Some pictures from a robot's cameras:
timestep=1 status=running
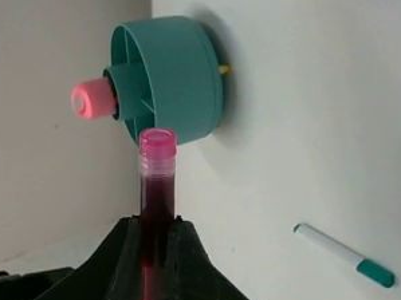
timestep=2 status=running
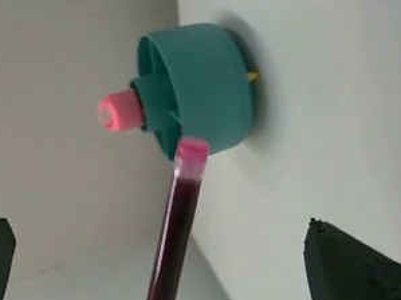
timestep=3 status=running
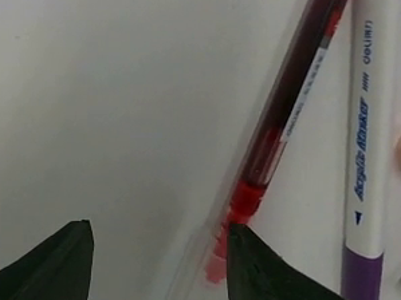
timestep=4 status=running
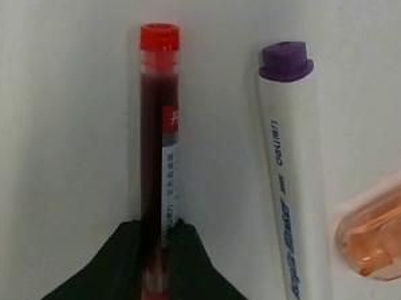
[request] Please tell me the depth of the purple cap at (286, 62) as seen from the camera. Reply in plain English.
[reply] By my estimate, the purple cap at (286, 62) is 123 mm from the camera.
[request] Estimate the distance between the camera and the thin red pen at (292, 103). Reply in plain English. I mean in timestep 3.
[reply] The thin red pen at (292, 103) is at a depth of 158 mm.
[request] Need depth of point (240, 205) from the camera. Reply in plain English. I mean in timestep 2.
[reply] Along the camera's viewing axis, point (240, 205) is 714 mm out.
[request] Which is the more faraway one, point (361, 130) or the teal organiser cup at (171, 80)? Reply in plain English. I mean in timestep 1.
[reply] Ranking point (361, 130) and the teal organiser cup at (171, 80) by depth, the farther comes out as the teal organiser cup at (171, 80).
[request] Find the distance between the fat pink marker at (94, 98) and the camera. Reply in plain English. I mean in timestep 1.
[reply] Along the camera's viewing axis, the fat pink marker at (94, 98) is 562 mm out.
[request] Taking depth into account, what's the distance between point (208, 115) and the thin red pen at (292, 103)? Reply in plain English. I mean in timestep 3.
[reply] Straight-line distance, point (208, 115) to the thin red pen at (292, 103): 26 mm.
